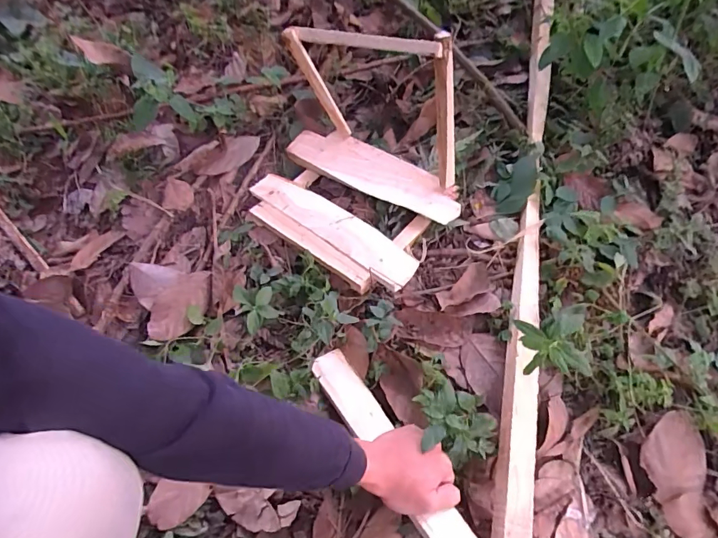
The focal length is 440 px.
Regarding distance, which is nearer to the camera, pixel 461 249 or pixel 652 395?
pixel 652 395

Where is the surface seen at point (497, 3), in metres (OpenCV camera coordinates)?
(0.352, -0.674, 1.111)

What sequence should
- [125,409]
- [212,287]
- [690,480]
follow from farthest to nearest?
1. [212,287]
2. [690,480]
3. [125,409]

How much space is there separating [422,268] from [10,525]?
1.940 feet

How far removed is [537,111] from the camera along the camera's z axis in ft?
2.675

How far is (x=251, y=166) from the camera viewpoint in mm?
868

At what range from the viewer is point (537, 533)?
0.537m

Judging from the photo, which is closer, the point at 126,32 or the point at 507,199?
the point at 507,199

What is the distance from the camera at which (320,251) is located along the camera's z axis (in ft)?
2.333

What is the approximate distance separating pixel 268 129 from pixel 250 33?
28.1 cm

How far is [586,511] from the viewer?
55.6cm

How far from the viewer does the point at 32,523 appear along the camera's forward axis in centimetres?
21.1

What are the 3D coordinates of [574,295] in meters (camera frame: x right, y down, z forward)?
(0.309, 0.038, 0.630)

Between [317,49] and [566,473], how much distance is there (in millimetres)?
958

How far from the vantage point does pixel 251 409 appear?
13.99 inches

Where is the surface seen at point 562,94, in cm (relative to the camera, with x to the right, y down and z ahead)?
(40.2, -34.6, 86.6)

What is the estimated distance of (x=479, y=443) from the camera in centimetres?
55.1

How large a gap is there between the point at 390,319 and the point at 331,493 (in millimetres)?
247

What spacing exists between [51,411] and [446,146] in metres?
0.628

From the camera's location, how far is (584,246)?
628mm

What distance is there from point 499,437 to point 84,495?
469 mm

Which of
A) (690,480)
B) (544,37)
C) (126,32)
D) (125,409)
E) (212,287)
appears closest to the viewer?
(125,409)
